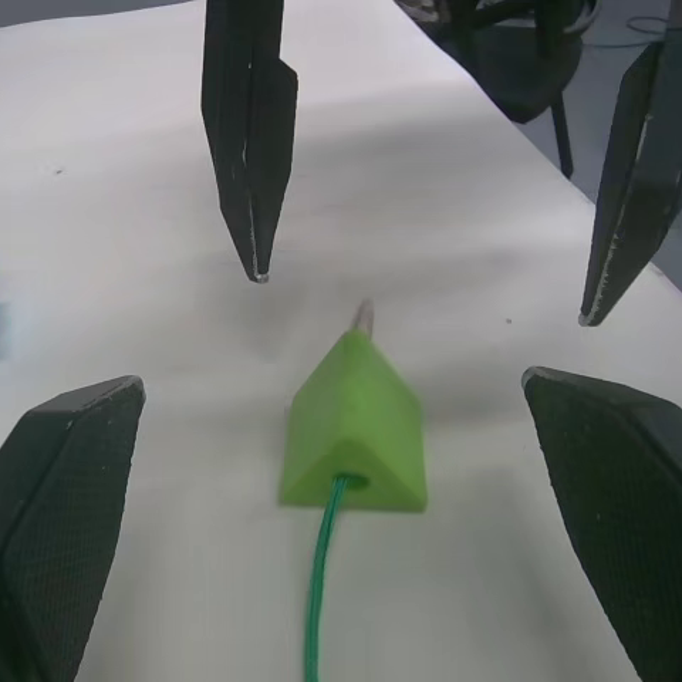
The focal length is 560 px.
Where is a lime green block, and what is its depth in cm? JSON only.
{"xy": [355, 425], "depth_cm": 11.3}
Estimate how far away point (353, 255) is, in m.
0.187
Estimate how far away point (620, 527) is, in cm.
7.3
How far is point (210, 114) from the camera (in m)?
0.123
